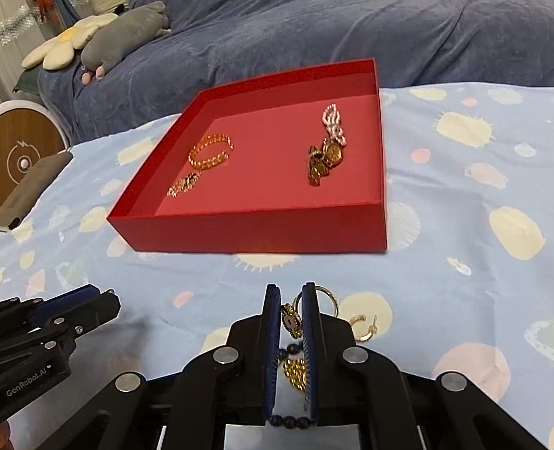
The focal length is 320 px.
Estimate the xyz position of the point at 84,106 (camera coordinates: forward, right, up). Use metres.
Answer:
(1.049, -0.775, 0.460)

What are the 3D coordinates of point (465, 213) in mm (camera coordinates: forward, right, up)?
(214, 143, 7)

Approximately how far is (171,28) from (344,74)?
1.230 m

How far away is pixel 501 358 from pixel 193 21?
144.0 cm

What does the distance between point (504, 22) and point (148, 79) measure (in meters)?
1.072

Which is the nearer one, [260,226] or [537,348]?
[537,348]

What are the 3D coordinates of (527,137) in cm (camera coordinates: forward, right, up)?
(24.5, 25.6, 8.7)

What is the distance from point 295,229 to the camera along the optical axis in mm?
219

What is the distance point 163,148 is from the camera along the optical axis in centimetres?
34.3

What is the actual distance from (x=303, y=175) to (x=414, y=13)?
0.662 m

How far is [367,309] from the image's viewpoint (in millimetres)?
197

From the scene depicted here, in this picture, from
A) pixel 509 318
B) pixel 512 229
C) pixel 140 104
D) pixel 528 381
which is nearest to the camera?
pixel 528 381

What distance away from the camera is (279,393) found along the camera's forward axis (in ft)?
0.574

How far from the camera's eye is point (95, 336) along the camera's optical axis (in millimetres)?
240

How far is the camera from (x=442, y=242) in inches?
8.26

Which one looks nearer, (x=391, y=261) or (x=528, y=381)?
(x=528, y=381)

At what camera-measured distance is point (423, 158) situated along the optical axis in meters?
0.268

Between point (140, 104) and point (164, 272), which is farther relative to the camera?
point (140, 104)

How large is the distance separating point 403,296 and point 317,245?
0.233 ft

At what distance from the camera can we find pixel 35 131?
3.197ft

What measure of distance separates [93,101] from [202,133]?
930 millimetres

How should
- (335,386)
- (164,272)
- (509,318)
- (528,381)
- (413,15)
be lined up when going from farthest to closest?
(413,15)
(164,272)
(509,318)
(528,381)
(335,386)

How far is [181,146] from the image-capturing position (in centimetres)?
37.4
